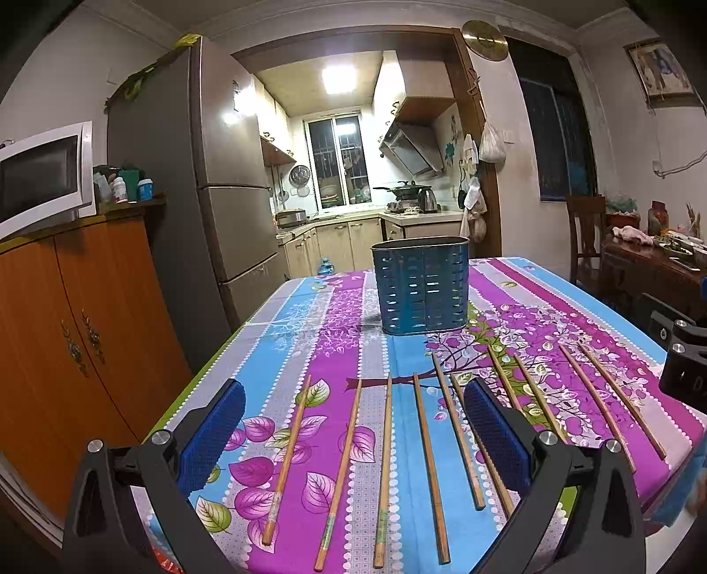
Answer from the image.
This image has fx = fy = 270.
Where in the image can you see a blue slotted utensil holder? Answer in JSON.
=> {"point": [420, 285]}
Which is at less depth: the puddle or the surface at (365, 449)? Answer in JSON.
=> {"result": null}
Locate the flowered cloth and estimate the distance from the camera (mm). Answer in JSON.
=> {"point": [336, 318], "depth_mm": 533}
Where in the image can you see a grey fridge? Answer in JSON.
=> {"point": [221, 186]}
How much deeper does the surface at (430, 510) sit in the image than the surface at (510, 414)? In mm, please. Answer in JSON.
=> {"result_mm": 82}
